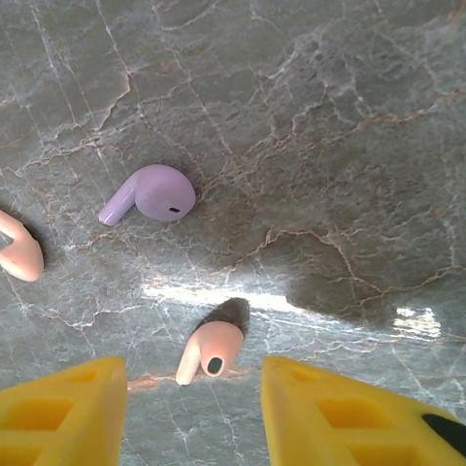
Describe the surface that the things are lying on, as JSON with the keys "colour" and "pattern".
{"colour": "grey-green", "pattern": "marble-like veins"}
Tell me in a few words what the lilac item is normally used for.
Listening to audio
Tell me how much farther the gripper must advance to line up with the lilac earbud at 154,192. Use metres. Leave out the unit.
0.026
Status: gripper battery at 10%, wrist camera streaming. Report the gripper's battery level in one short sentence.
The gripper battery is at 10%.
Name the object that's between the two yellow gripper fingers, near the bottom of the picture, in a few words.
A salmon-pink earbud
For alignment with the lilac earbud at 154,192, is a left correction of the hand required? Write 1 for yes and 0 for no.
1
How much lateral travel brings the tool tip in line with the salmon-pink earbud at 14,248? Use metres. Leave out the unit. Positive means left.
0.061
